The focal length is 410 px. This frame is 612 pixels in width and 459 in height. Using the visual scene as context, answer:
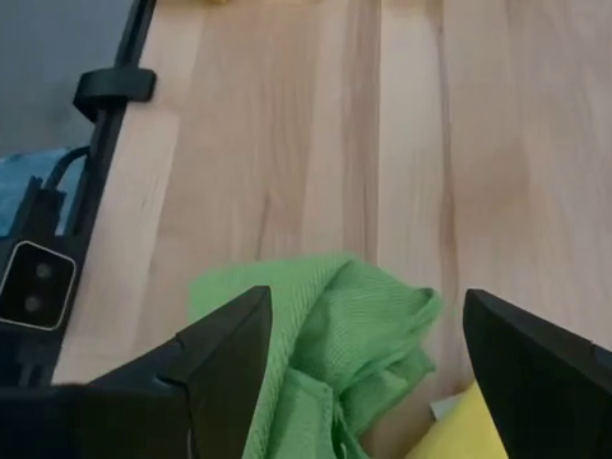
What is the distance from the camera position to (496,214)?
0.243 metres

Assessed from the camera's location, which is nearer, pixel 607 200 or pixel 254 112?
pixel 607 200

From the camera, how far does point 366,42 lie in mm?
302

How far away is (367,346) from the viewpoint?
0.174 meters

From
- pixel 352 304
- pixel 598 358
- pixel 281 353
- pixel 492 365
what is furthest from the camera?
pixel 352 304

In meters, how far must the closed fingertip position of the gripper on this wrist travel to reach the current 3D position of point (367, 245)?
0.141

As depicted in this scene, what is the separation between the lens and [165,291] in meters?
0.253

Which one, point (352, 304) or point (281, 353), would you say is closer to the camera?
point (281, 353)

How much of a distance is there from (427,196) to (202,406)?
21.5 cm

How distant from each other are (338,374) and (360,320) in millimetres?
24

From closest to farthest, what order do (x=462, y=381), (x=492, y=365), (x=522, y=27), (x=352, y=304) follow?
(x=492, y=365), (x=352, y=304), (x=462, y=381), (x=522, y=27)

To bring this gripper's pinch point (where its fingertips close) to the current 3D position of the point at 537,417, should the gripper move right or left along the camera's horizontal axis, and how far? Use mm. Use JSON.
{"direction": "right", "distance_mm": 25}

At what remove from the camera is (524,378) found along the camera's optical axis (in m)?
0.076

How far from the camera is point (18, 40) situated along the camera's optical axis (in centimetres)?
35.6

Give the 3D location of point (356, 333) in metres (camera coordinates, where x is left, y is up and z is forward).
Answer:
(-0.022, -0.044, 0.176)

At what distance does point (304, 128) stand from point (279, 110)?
0.023 m

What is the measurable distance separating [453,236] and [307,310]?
0.112m

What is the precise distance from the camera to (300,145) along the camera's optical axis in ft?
0.911

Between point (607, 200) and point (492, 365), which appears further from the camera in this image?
point (607, 200)

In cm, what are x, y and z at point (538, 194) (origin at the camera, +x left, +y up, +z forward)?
(-14.2, 2.2, 24.4)

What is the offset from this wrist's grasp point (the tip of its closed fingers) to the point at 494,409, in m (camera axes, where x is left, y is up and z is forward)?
(-0.024, -0.020, -0.020)

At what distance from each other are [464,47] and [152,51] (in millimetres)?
233

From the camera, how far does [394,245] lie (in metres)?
0.245

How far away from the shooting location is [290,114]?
288 millimetres

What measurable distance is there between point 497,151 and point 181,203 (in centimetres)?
20.6

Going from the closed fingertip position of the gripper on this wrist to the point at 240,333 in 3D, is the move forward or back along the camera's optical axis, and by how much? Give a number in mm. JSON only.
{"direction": "back", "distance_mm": 28}

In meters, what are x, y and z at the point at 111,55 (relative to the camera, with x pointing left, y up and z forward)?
(0.149, 0.134, 0.328)
